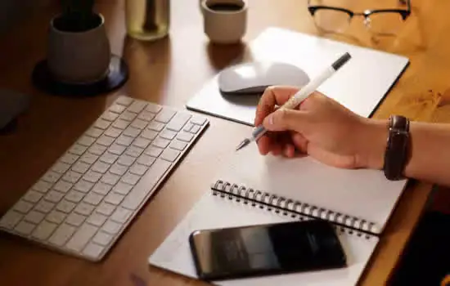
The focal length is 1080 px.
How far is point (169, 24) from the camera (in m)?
1.30
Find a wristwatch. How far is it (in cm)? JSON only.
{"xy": [397, 147], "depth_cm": 104.3}
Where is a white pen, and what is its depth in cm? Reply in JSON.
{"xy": [300, 96], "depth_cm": 107.2}
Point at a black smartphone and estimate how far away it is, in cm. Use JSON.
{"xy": [266, 249], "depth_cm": 94.7}
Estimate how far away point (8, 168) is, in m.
1.05
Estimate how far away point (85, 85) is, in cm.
116.5
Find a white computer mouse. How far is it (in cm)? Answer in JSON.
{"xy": [259, 77], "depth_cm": 116.6}
